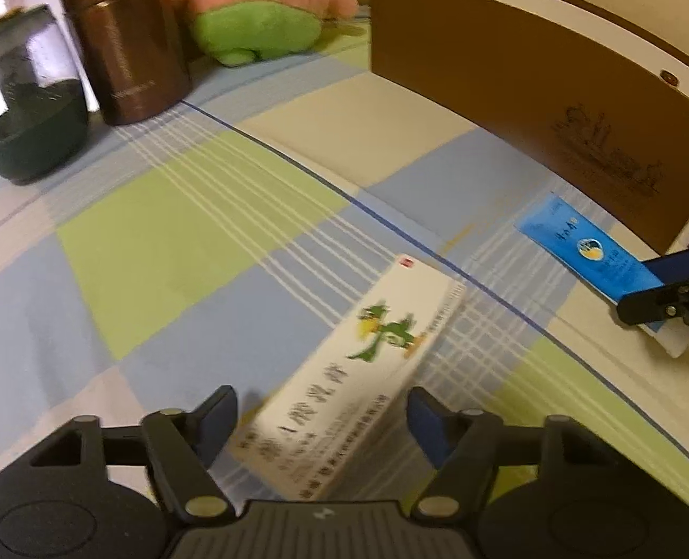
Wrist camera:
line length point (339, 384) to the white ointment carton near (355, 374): 0.8 cm
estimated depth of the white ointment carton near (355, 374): 15.5 cm
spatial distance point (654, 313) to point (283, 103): 34.3 cm
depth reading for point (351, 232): 24.1 cm
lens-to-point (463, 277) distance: 22.1 cm
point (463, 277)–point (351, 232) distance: 7.2 cm
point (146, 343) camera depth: 19.1 cm
